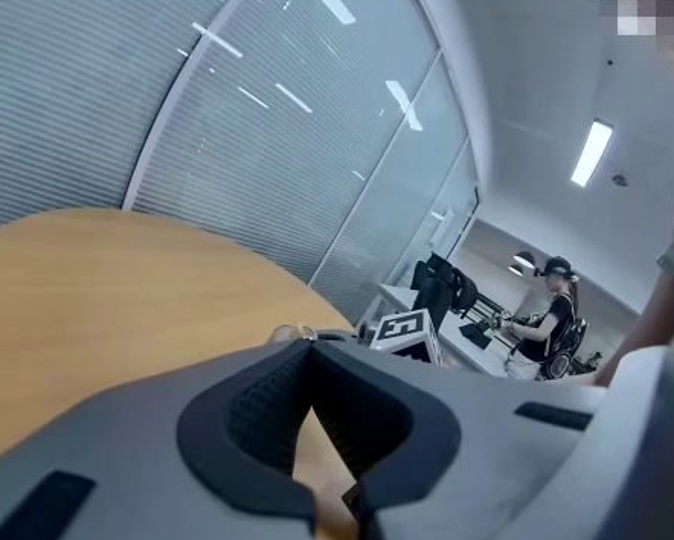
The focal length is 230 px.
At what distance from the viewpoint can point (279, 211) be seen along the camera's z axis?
1040 mm

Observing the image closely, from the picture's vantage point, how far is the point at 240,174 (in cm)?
80.5

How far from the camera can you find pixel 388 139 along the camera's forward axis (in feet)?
4.00

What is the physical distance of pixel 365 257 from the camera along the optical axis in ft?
5.85

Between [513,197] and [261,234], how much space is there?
12.806 feet

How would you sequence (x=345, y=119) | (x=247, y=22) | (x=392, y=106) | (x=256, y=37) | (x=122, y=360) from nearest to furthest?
(x=122, y=360), (x=247, y=22), (x=256, y=37), (x=345, y=119), (x=392, y=106)

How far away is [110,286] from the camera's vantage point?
33.1 centimetres

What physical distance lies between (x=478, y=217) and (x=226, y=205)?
3.82 metres

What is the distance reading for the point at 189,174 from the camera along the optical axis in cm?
67.7

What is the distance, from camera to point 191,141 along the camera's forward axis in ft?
2.01

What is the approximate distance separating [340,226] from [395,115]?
749 millimetres

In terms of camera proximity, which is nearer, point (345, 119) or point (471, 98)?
point (345, 119)

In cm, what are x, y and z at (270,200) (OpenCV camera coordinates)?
(-29.7, -30.9, 97.0)

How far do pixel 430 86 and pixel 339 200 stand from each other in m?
1.01

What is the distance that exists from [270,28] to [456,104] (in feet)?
5.33

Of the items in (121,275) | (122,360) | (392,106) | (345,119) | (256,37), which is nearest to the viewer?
(122,360)

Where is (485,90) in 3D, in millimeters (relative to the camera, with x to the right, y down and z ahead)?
(1527, -1672, 1657)

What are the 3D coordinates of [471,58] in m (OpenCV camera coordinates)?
(1.167, -1.641, 1.271)

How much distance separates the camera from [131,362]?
0.862 feet

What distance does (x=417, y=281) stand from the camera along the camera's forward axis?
2468mm

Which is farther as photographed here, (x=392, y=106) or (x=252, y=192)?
(x=392, y=106)

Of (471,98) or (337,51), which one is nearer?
(337,51)

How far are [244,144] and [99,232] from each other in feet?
1.91
